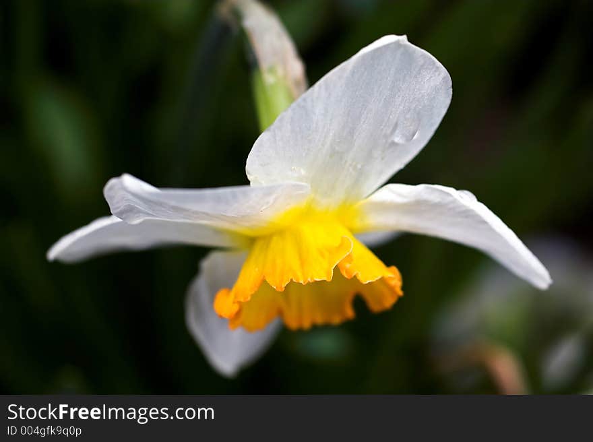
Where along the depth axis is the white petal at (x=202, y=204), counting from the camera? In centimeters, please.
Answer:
15.2 cm
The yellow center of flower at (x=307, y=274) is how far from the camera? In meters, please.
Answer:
0.168 m
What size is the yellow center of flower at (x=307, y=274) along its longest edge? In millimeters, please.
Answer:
30 mm
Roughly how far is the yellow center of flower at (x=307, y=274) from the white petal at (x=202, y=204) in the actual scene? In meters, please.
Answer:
0.025 m
